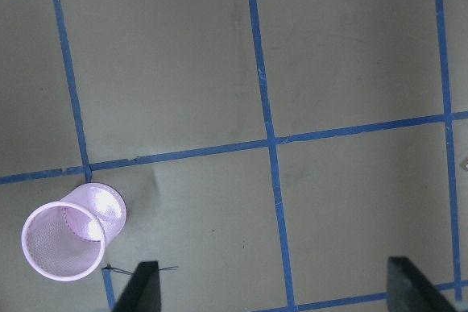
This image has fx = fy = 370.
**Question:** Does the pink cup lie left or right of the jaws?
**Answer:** Left

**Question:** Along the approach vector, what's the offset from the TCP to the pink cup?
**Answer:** 318 millimeters

